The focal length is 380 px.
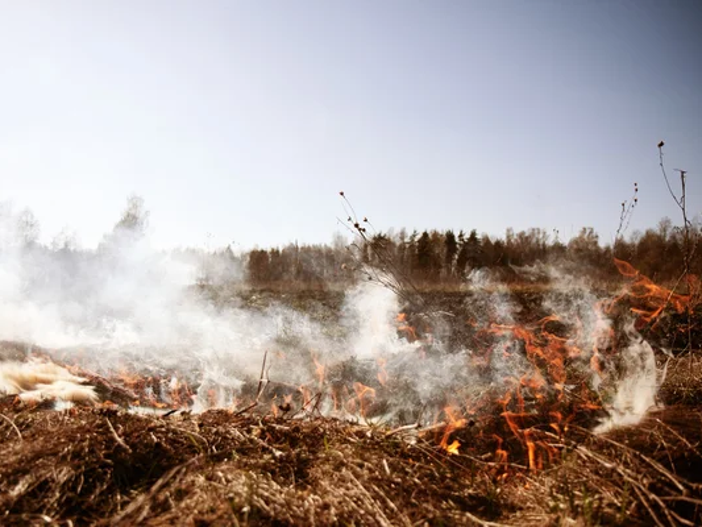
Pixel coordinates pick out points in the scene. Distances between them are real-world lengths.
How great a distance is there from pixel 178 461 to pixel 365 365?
5303 mm

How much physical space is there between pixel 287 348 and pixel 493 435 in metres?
6.55

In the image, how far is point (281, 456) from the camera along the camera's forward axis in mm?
2349

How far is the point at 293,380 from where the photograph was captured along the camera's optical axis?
7.43m

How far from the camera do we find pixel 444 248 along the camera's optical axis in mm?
30813

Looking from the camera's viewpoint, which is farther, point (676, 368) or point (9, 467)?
point (676, 368)

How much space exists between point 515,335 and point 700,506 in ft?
24.7

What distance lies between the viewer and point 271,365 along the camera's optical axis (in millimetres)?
8282

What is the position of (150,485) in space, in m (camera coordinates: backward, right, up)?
(-2.02, -1.10, -1.22)

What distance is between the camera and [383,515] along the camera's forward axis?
1.84 m

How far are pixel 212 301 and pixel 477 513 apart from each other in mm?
16446

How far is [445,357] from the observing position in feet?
23.8

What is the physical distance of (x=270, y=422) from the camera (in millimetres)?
2828

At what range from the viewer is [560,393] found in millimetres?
4649

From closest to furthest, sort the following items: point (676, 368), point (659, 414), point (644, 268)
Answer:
point (659, 414), point (676, 368), point (644, 268)

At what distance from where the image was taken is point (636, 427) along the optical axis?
115 inches

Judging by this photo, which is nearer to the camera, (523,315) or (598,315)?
(598,315)

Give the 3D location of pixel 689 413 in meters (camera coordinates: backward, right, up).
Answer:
(-3.21, 2.81, -1.25)

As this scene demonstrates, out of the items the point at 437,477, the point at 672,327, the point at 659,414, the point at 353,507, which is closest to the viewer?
the point at 353,507

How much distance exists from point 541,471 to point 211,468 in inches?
85.6

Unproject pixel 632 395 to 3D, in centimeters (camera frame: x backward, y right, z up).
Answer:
(-447, 328, -155)

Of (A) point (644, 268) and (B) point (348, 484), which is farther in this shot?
(A) point (644, 268)

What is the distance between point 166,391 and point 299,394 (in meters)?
2.51
